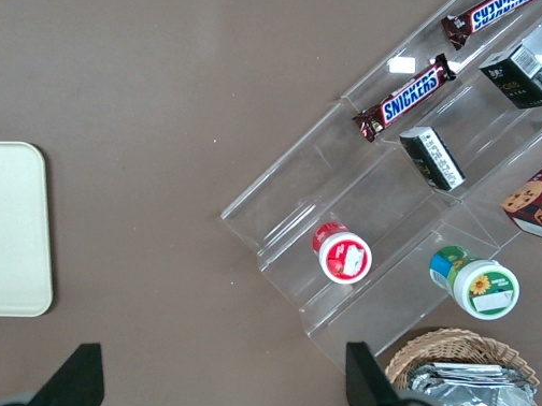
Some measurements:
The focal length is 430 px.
**How far from the spot at pixel (419, 9) is the spot at pixel (100, 107) (mm)? Digits only.**
442

**How far from the spot at pixel (415, 223) is the spot at pixel (448, 233) (mm)? Digits only.**
92

**How far from the spot at pixel (32, 172) is the spot at pixel (324, 206) (mm)? Digits only.**
405

**Can you tell me which is farther away, the spot at pixel (324, 206) or the spot at pixel (448, 233)?**
spot at pixel (324, 206)

**Say the depth of the spot at pixel (354, 199). (in mm) Digits only.**
593

**Quick one: depth of the spot at pixel (32, 172) (mm)? Digits only.**
580

**What's the camera's distance to the spot at pixel (100, 107) (mm)? Digits only.**
572

